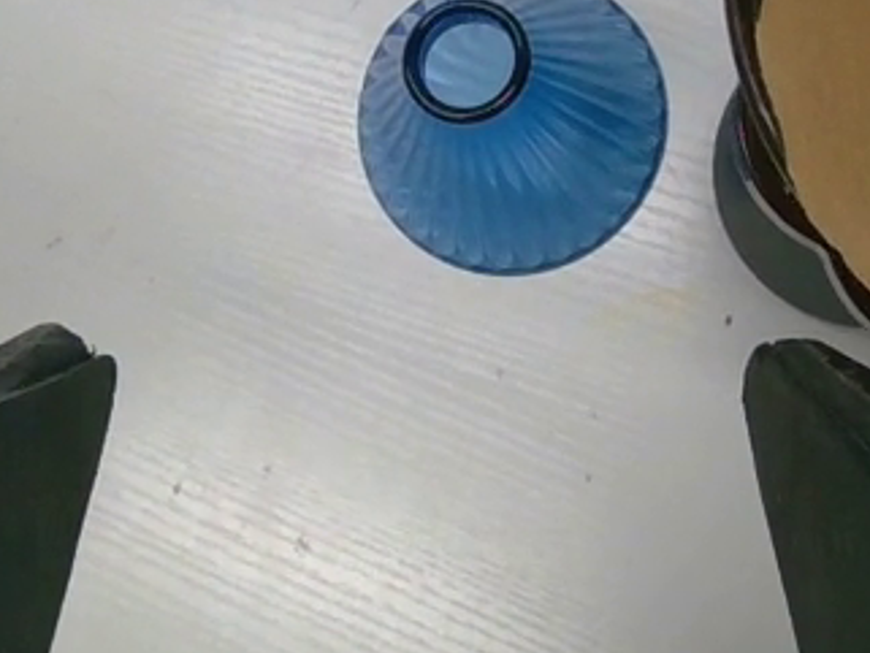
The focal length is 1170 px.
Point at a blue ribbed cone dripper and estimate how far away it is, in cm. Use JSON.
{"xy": [543, 193], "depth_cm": 34.5}
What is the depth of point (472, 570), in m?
0.349
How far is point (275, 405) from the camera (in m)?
0.366
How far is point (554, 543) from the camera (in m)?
0.346
